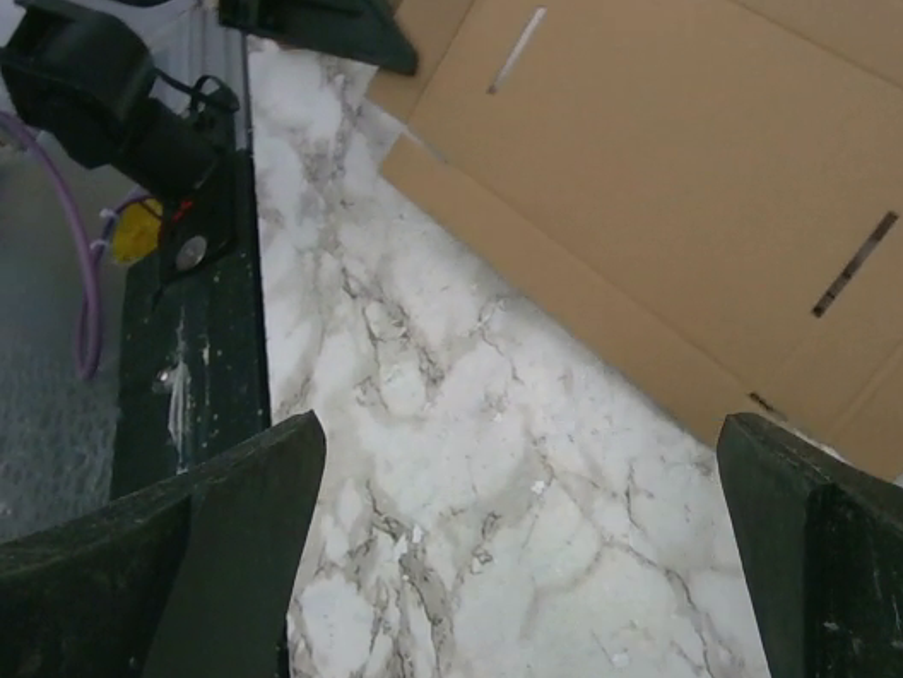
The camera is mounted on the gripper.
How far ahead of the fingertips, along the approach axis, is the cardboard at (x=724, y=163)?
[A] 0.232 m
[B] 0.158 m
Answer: B
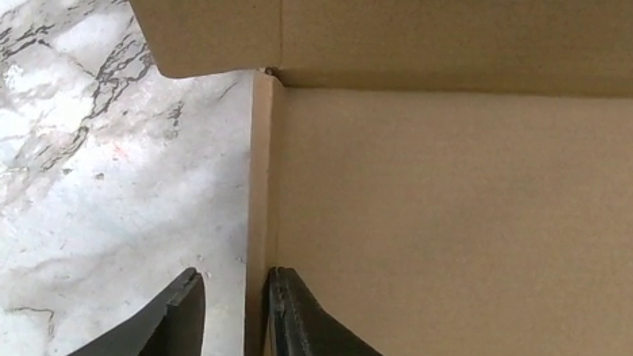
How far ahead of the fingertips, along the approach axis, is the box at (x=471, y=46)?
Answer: 0.015 m
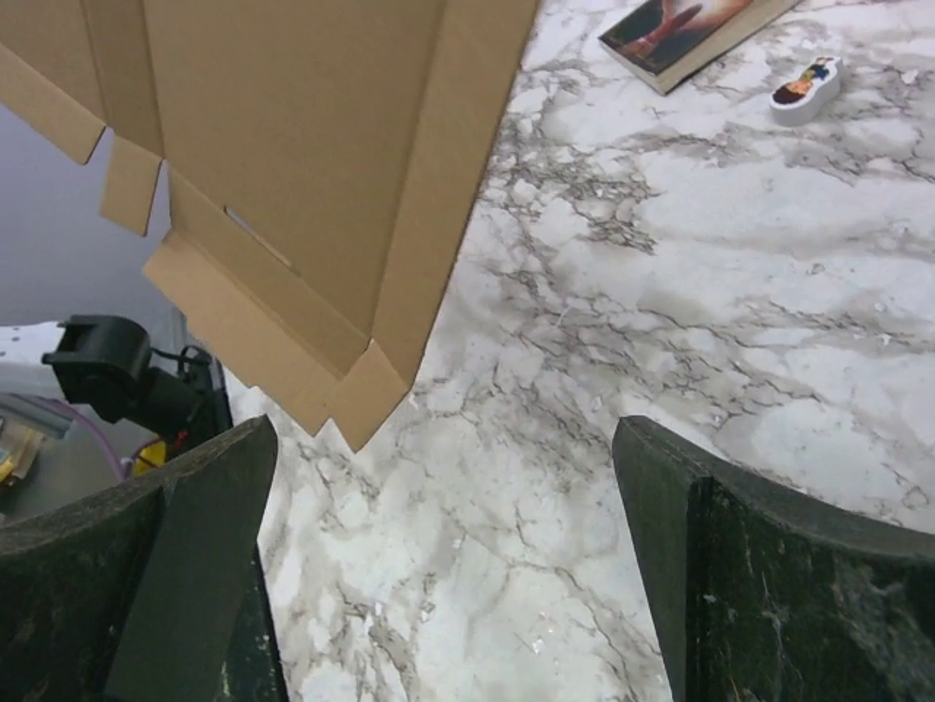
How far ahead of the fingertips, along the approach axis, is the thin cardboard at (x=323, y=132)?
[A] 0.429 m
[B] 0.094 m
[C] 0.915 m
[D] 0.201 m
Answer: B
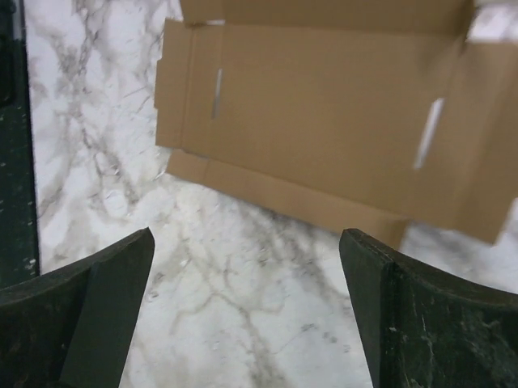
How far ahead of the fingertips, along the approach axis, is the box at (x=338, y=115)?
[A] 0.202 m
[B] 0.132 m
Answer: B
